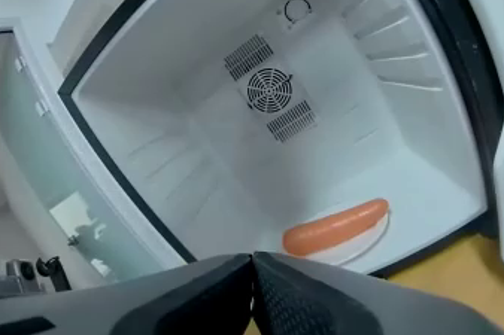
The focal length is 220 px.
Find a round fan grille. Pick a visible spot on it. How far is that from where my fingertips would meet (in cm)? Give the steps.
Where the fingertips would meet: at (242, 246), depth ~ 10.7 cm
Round fan grille: at (269, 87), depth ~ 41.2 cm
Ahead = object depth - fingertip depth = 41.2 - 10.7 = 30.5 cm
Right of the fingertips ~ 3.0 cm
Down from the fingertips ~ -15.3 cm
Distance = sqrt(ahead**2 + right**2 + down**2) = sqrt(30.5**2 + 3.0**2 + (-15.3)**2) = 34.3 cm
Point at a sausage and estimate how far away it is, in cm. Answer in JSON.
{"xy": [336, 230], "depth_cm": 32.0}
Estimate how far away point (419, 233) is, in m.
0.249
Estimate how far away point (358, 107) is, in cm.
39.8
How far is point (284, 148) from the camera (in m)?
0.447
